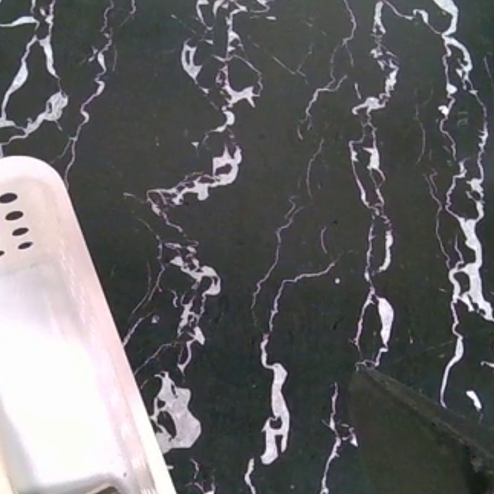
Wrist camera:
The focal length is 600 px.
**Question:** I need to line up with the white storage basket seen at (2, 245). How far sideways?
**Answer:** 82 millimeters to the left

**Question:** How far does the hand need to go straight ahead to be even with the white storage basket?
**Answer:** about 127 millimeters

